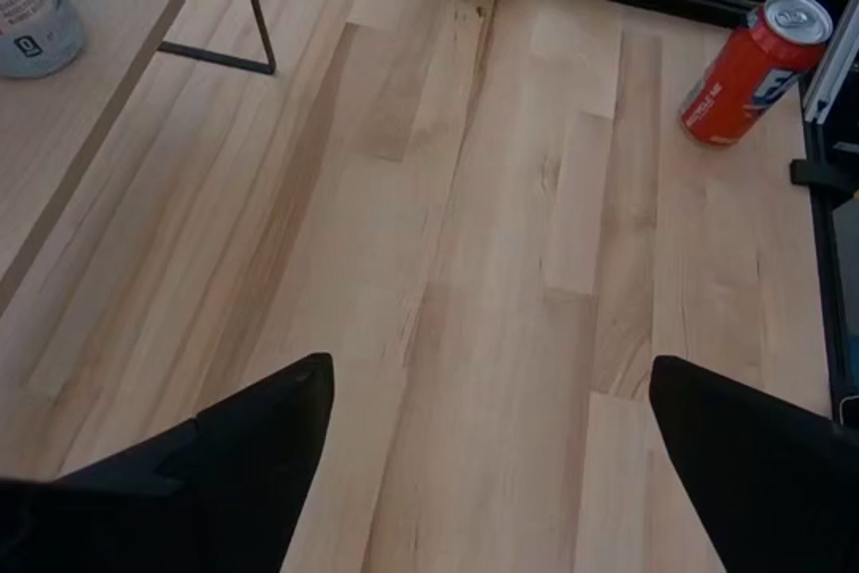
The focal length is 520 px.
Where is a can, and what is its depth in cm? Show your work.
Location: (773, 48)
Edge pixels: (727, 42), (780, 95)
Size in pixels = √((780 − 727)² + (95 − 42)²) = 75 px
Real size ≈ 6.2 cm
Distance from the camera = focal length × real size ÷ size in pixels = 520 × 6.2 ÷ 75 = 43.0 cm
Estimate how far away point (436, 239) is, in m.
0.428
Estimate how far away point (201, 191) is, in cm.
42.3
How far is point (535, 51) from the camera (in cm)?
52.2
